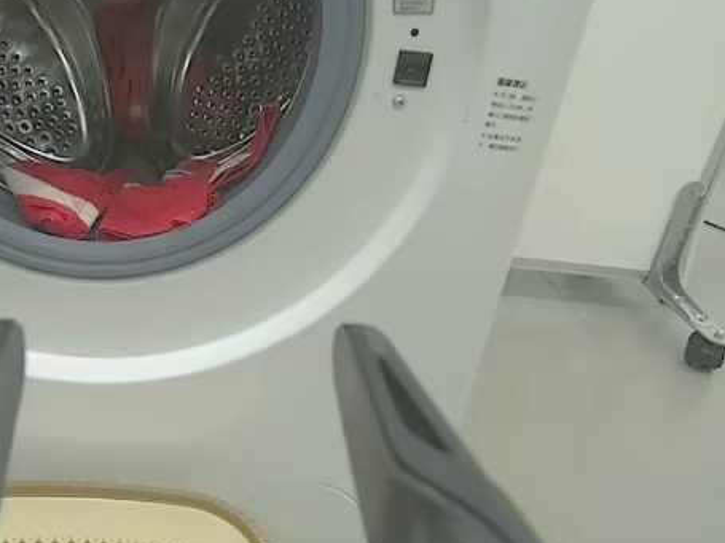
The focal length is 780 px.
- the spot at (606, 233) or the spot at (349, 363) farther away: The spot at (606, 233)
- the spot at (295, 386) depth from viewpoint: 22.6 inches
- the spot at (228, 88) depth from viewpoint: 32.8 inches
- depth of the spot at (129, 459): 22.6 inches
- the spot at (448, 513) z distance from camera: 3.0 inches
